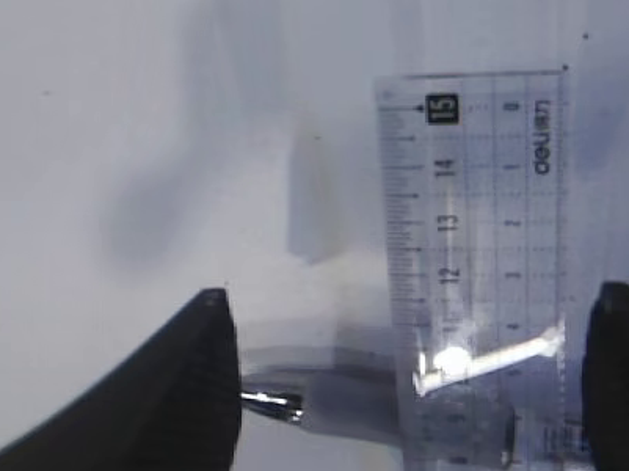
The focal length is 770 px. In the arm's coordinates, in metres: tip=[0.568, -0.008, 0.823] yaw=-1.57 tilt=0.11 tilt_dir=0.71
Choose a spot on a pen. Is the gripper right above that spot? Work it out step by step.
Pen: pixel (383, 402)
Where the gripper would land: (411, 272)
Gap right in the picture ≈ -0.006 m
Gap up in the picture ≈ -0.032 m
Picture right, in the arm's axes = (cos(yaw), sin(yaw)) = (cos(-1.57), sin(-1.57)) = (0.001, -1.000)
Picture up, in the arm's axes = (-sin(yaw), cos(yaw)) = (1.000, 0.001)
Move = gap right × picture right + gap up × picture up = -0.006 × (0.001, -1.000) + (-0.032) × (1.000, 0.001) = (-0.032, 0.006) m
New position = tip + move = (0.568, -0.008) + (-0.032, 0.006) = (0.536, -0.002) m
Distance to move = √((-0.032)² + 0.006²) = 0.033 m
Lined up (within 0.02 m)? 0.033 ≥ 0.02, so no
